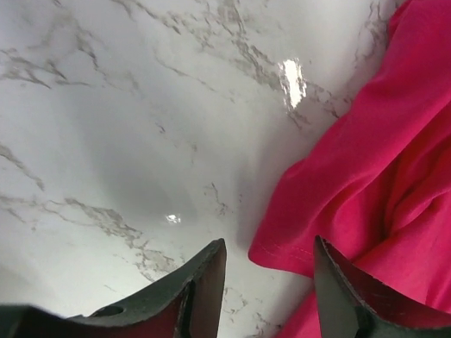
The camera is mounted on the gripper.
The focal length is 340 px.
Question: My fingers vs the red cloth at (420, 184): how far apart, left to right? Answer in a sentence.
Answer: The left/right gap between the gripper fingers and the red cloth measures 0.068 meters right.

Question: how far ahead of the gripper tips is the red cloth along its axis
Answer in a sentence.
Answer: The axial distance from the jaws to the red cloth is 0.020 meters.

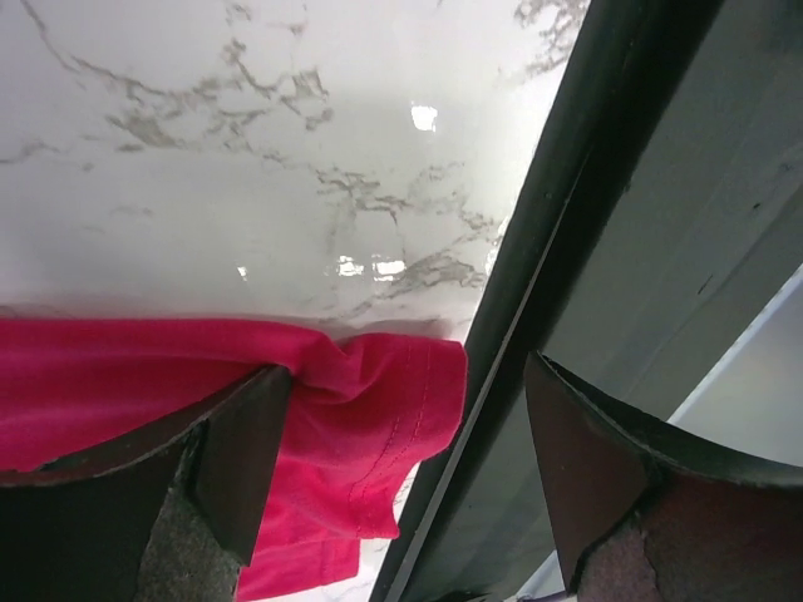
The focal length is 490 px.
Question: My fingers vs the red cloth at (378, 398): how far apart, left to right? Answer in a sentence.
Answer: The left/right gap between the gripper fingers and the red cloth measures 0.007 meters left.

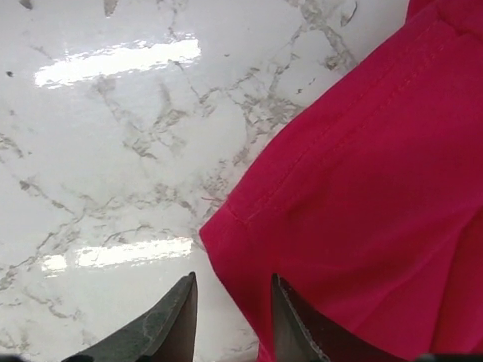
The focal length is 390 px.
Question: My fingers vs the red cloth at (402, 203): how far apart, left to right? Answer in a sentence.
Answer: The left/right gap between the gripper fingers and the red cloth at (402, 203) measures 0.063 meters right.

